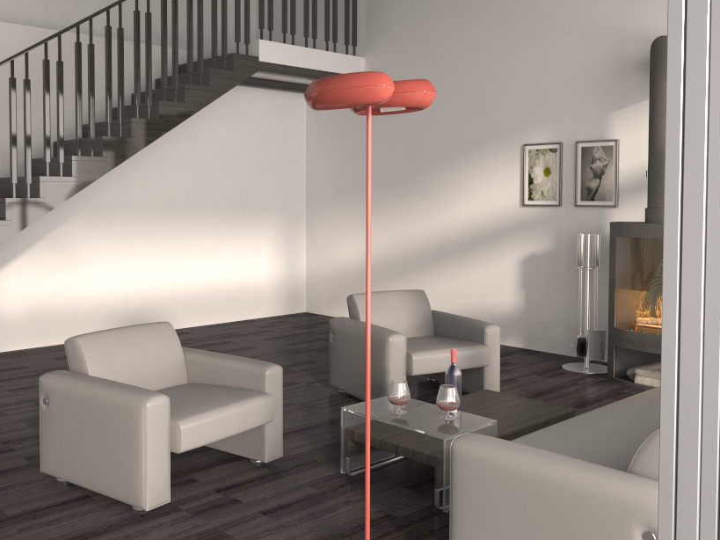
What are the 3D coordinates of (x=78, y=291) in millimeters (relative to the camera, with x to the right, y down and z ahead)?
(-2753, 211, 7550)

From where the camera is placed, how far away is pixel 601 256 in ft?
22.5

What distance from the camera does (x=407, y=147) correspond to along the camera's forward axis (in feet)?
27.3

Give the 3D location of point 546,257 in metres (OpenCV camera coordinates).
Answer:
(1.71, -0.12, 7.24)

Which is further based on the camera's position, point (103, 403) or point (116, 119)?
point (116, 119)

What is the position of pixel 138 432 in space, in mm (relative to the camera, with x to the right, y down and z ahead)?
(-984, 718, 3466)

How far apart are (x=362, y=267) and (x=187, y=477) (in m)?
5.13

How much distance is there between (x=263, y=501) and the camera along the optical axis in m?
3.70

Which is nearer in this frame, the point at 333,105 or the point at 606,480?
the point at 333,105

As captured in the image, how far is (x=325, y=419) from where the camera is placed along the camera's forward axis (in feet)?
16.6

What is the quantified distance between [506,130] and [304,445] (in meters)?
4.12

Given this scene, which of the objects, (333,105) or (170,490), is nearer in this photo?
(333,105)

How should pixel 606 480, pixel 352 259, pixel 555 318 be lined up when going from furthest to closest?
1. pixel 352 259
2. pixel 555 318
3. pixel 606 480

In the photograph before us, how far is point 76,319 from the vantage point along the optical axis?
755 cm

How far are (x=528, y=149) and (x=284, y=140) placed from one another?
3193 millimetres

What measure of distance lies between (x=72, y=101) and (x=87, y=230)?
4.13ft

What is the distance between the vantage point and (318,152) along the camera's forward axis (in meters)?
9.33

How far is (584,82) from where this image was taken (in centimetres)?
685

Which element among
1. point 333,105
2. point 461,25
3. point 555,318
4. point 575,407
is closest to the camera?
point 333,105

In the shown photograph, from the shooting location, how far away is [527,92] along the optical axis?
7256 mm

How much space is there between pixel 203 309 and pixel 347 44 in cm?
334

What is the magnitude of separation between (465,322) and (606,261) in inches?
72.8

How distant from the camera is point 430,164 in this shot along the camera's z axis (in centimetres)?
814
